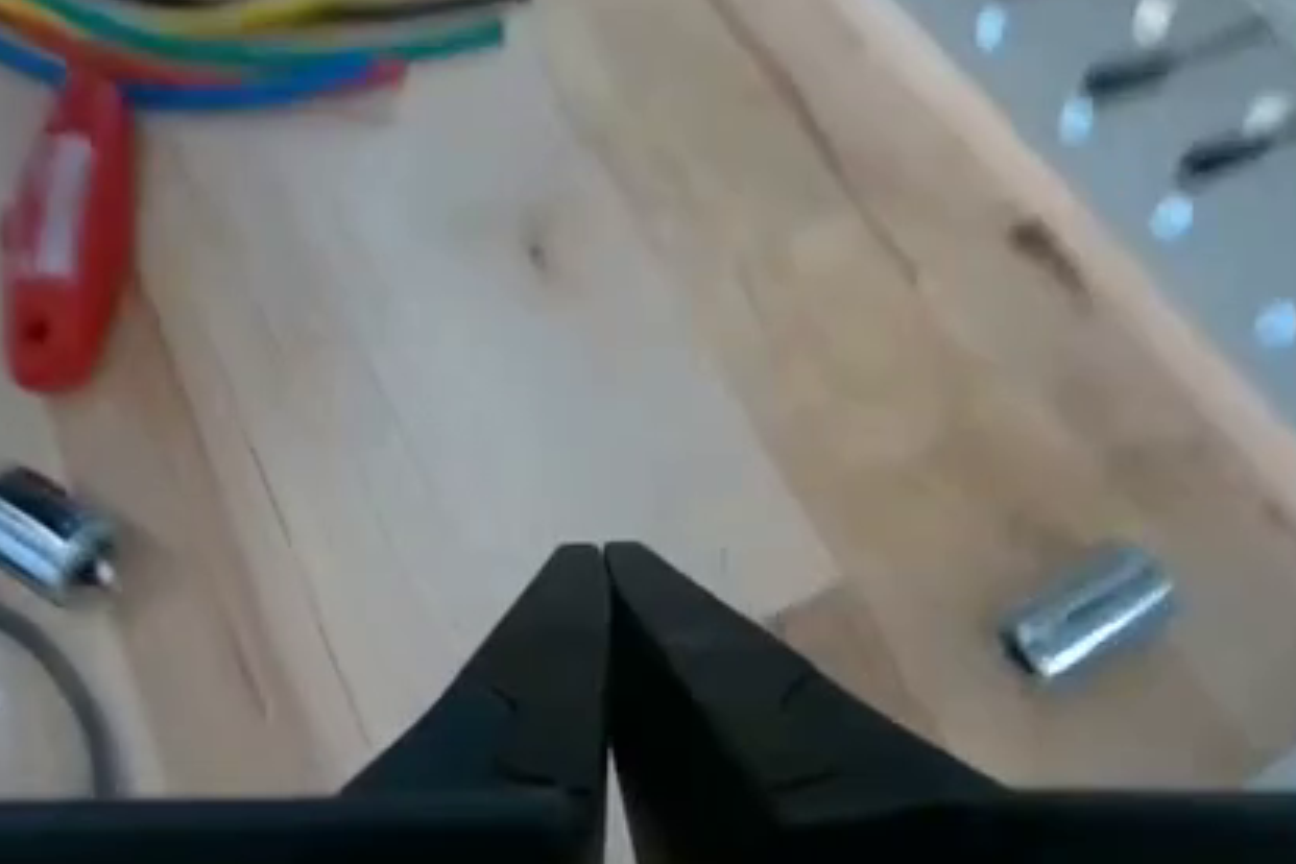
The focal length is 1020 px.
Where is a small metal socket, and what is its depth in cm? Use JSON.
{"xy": [1100, 612], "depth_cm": 16.7}
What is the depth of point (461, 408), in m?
0.209
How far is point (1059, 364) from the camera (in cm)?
19.7
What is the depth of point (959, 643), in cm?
18.1
